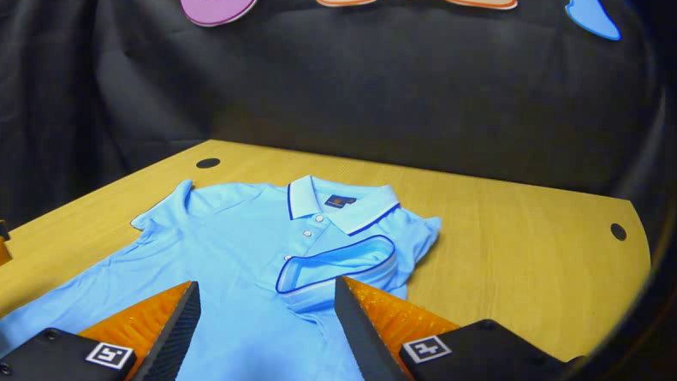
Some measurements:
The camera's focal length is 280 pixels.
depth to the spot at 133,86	56.1 cm.
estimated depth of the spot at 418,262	29.0 cm.
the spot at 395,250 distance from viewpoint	26.3 cm.
